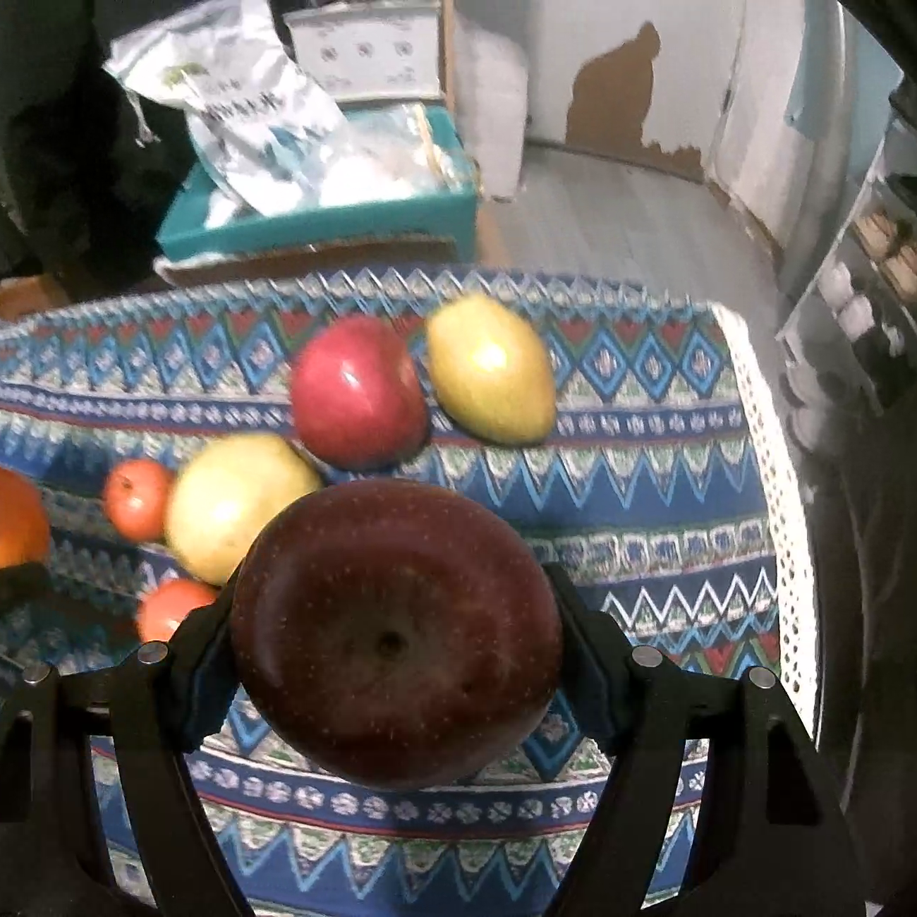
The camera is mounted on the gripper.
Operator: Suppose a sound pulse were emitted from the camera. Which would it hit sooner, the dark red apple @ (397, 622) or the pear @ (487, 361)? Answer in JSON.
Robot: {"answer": "the dark red apple"}
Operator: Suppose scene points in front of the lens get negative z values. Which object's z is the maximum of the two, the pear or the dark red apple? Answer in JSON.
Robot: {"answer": "the dark red apple"}
